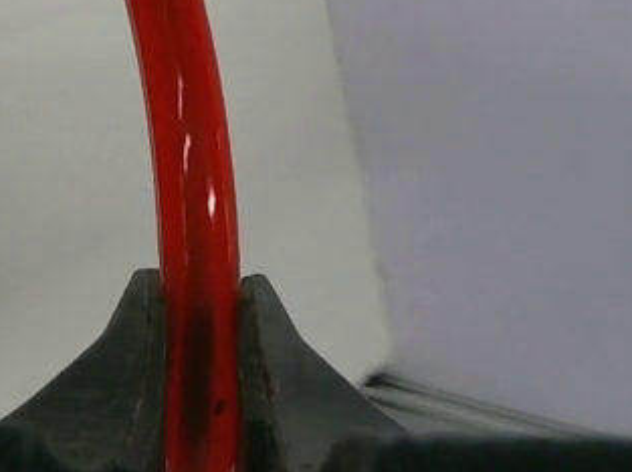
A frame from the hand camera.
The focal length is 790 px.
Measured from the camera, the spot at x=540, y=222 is 701 mm away.
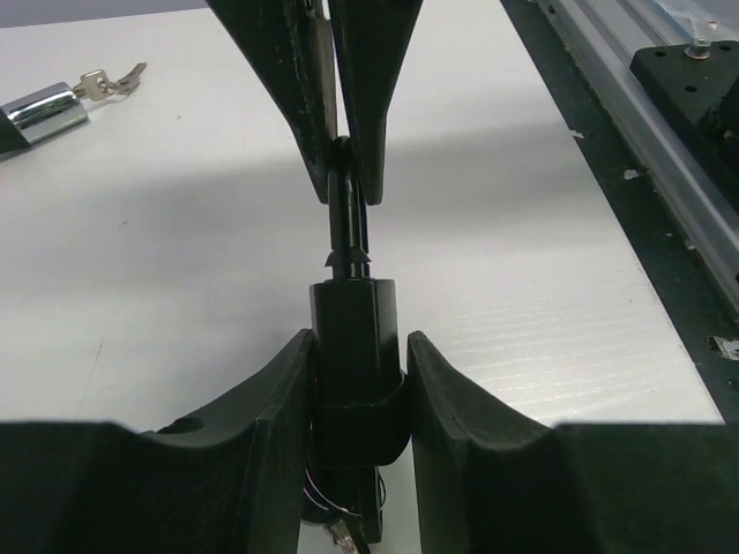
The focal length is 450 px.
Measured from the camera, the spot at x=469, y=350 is 178 mm away.
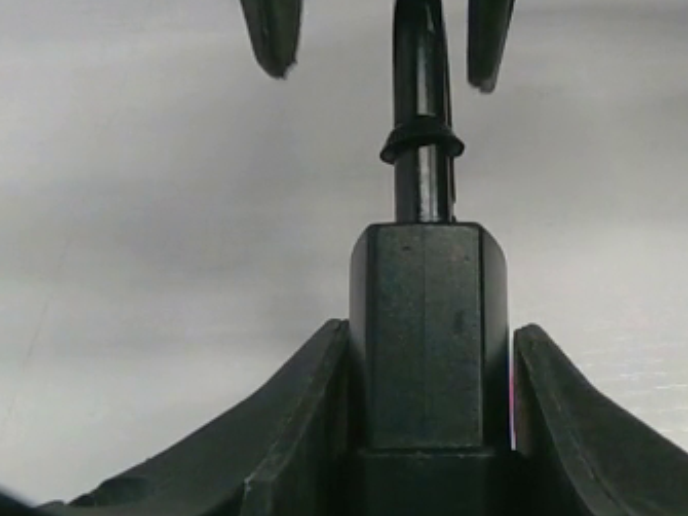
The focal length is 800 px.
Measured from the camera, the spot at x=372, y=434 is 102 mm away.
